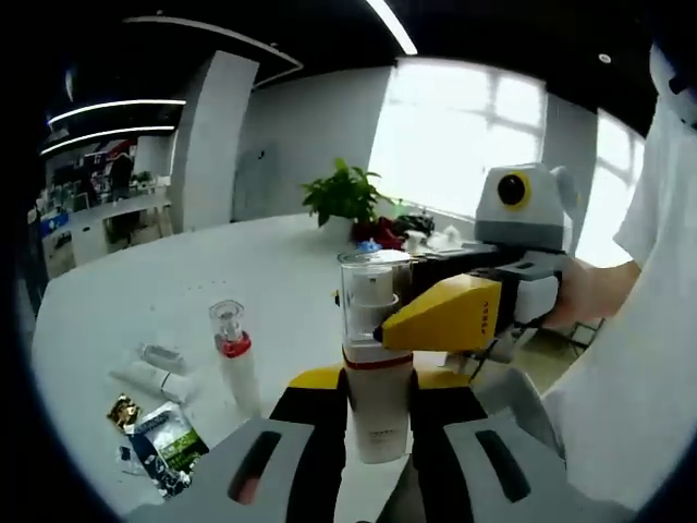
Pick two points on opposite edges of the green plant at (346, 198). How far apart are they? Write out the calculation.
True span: about 26.3 cm
Edges: (330, 177), (365, 223)
Apparent span = sqrt((365 - 330)^2 + (223 - 177)^2) = 58 px
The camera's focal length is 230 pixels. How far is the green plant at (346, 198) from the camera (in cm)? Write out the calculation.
Depth = focal length * true span / apparent span = 230 * 26.3 / 58 = 104.3 cm
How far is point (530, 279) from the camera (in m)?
0.09
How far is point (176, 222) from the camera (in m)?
1.96
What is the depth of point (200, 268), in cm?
57.8
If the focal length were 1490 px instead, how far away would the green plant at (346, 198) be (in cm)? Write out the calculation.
Depth = focal length * true span / apparent span = 1490 * 26.3 / 58 = 675.6 cm
